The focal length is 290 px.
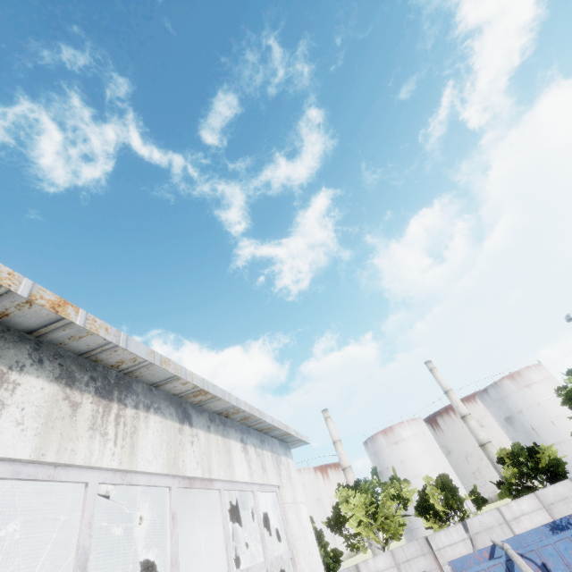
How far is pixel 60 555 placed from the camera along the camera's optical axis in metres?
7.88

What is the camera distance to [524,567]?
14.9 meters

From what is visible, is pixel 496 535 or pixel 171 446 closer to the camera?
pixel 171 446

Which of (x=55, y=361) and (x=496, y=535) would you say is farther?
(x=496, y=535)

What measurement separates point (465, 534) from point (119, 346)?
3131 centimetres

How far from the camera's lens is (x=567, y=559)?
51.8ft

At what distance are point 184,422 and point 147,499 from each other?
6.14 metres

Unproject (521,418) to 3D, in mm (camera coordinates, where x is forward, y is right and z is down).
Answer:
(49344, 40631, 22899)

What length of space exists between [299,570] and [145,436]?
4250mm

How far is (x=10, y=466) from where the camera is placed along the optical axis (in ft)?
6.66

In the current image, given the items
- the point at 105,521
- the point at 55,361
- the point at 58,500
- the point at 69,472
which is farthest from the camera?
the point at 105,521

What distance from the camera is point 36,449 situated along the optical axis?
217 cm

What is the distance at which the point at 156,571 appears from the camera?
22.5 feet

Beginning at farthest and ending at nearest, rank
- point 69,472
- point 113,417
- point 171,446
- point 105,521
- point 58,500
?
point 105,521, point 58,500, point 171,446, point 113,417, point 69,472

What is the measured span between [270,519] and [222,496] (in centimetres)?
359

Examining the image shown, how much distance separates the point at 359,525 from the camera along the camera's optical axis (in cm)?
2722

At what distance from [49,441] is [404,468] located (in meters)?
60.9

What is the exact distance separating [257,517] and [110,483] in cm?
309

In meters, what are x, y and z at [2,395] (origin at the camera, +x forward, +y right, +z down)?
(2.13, -2.11, 0.82)

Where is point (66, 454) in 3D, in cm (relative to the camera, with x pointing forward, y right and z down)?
(236, -181, 139)

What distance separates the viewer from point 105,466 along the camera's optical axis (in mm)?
2619

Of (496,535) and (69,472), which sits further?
(496,535)

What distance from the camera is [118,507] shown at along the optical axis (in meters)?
8.07
